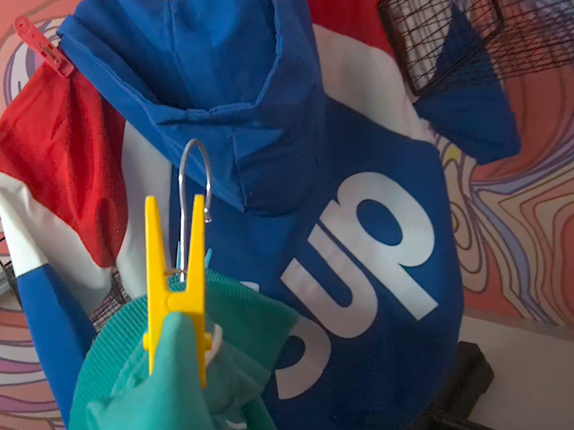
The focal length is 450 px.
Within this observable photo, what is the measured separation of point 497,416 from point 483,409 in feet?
0.054

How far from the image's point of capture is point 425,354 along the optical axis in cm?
47.2

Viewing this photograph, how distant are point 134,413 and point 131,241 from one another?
0.814ft

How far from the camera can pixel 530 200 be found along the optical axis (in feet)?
2.190

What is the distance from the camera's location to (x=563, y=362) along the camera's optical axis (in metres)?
0.660

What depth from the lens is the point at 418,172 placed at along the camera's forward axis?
45.9 centimetres

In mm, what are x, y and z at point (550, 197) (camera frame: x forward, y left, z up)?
(650, -296, 23)

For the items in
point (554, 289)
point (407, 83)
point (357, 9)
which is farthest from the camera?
point (554, 289)

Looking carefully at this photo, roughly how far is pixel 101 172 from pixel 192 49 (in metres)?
0.105

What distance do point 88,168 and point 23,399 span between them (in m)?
0.522

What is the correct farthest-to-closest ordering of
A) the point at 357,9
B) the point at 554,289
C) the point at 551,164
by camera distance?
the point at 554,289, the point at 551,164, the point at 357,9

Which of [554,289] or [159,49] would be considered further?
[554,289]

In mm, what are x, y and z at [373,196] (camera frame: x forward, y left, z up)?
(457, -72, 17)

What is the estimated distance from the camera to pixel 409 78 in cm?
46.6

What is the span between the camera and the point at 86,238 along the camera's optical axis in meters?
0.299

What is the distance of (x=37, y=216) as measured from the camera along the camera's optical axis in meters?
0.289

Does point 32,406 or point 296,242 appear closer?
point 296,242

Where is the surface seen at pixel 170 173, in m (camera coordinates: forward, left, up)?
(0.353, 0.095, 0.032)

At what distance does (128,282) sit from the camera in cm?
31.6

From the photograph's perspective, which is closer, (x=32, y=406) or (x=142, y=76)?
(x=142, y=76)

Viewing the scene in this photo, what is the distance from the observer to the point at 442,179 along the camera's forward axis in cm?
46.7

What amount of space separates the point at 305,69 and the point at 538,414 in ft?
1.588

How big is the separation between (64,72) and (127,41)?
53 mm
